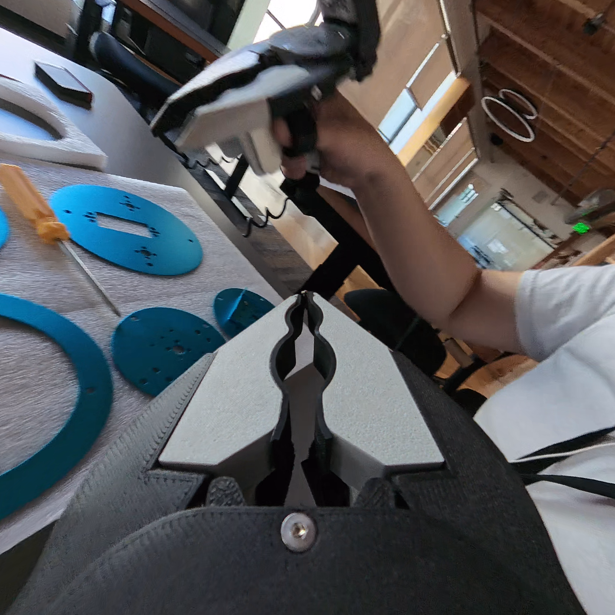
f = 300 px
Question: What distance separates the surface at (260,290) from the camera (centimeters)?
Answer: ~32.7 centimetres

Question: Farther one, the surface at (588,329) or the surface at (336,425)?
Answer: the surface at (588,329)

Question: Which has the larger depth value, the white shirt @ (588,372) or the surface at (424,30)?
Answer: the surface at (424,30)

